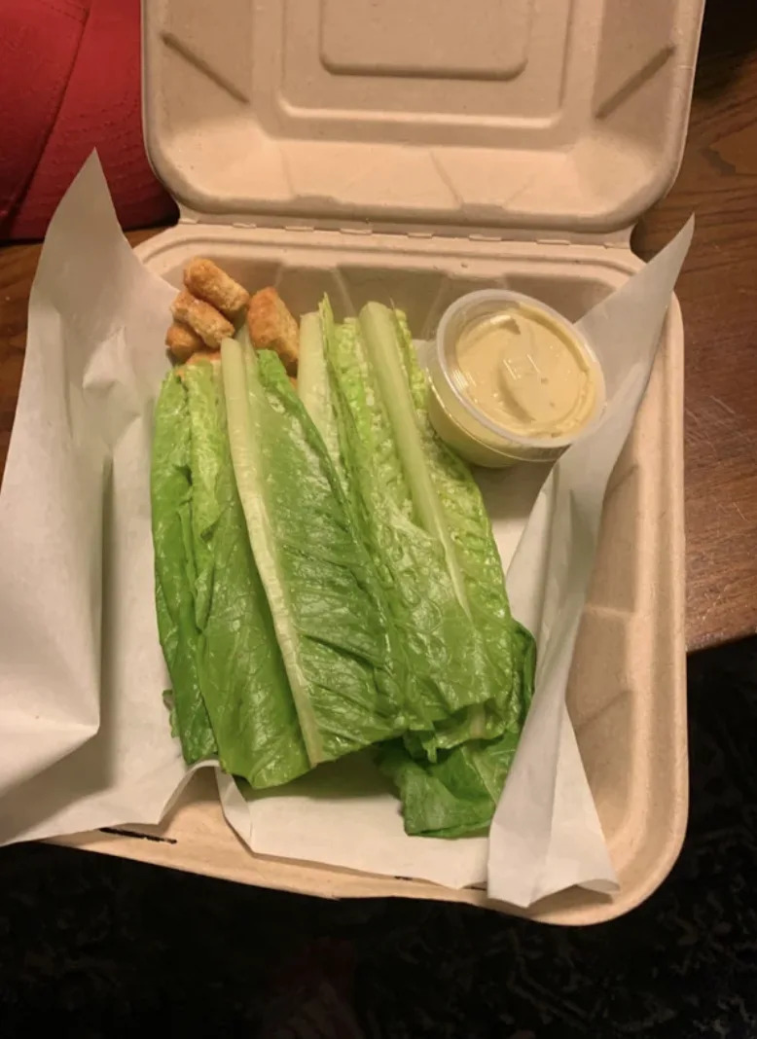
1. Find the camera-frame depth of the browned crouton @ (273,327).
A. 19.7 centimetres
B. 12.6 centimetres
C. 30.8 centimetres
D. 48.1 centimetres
D
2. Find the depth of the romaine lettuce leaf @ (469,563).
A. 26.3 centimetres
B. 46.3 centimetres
B
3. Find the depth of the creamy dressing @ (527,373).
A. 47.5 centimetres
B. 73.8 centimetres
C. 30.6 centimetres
A
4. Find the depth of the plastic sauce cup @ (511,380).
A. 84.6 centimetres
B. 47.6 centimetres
B
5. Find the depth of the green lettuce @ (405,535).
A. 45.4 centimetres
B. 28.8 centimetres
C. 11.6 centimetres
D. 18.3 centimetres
A
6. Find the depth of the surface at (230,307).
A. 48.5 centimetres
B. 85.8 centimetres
A
